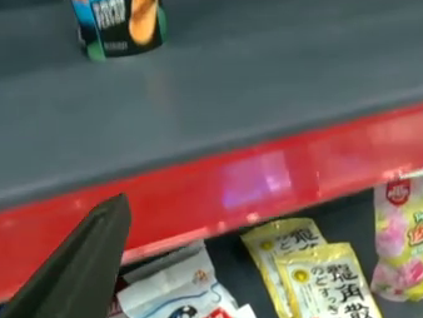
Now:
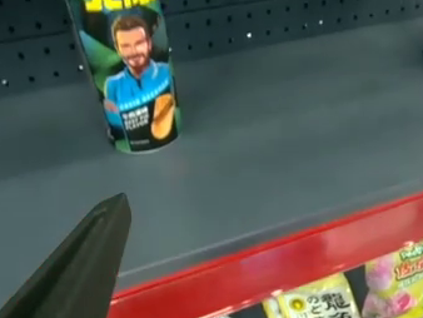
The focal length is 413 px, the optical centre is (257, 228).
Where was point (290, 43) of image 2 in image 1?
out of view
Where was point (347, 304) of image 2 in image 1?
[354, 276]
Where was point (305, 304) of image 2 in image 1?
[309, 276]
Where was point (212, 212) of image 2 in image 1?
[199, 111]
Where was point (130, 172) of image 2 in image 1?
[103, 77]
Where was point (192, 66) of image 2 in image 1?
out of view
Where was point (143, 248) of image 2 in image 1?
[111, 147]
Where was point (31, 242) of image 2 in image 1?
out of view
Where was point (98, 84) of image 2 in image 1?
out of view
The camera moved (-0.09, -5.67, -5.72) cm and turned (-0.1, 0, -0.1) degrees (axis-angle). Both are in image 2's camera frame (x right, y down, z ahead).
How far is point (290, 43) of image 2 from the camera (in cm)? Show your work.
Same point in image 1: out of view, so can't triangulate
Depth by eye ≈ 51.4 cm
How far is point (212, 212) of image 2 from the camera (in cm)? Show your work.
Same point in image 1: (199, 111)
Lens distortion: small
With the camera's turn undone = (199, 111) rotated by (0.1, 0, 0.1) degrees = (199, 110)
Disparity in y = 110 - 212 = -102 px
Pixels from centre = 110 - 228 = -118 px
Depth = (focal length × move down - pixels from centre × move ahead) / disparity = (413 × (-5.67) - (-118) × (-5.72)) / (-102) = (-2341.71 - 674.96) / (-102) = -3016.67 / (-102) = 29.6 cm
